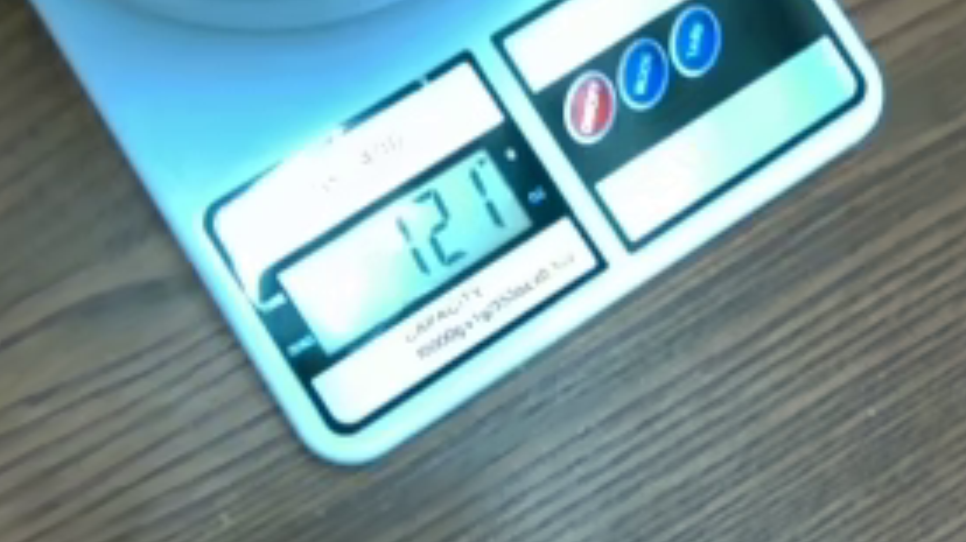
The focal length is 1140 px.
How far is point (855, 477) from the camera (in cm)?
24.9
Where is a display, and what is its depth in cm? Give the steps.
Location: (453, 222)
Edge pixels: (301, 317), (508, 186)
Size in pixels = sqrt((508 - 301)^2 + (317 - 186)^2) = 245 px
Actual size: about 5.1 cm
Distance from the camera = focal length * actual size / size in pixels = 1140 * 5.1 / 245 = 23.7 cm
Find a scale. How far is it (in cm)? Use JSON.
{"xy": [530, 96], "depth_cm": 24.5}
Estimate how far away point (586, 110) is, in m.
0.25
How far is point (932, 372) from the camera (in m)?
0.26
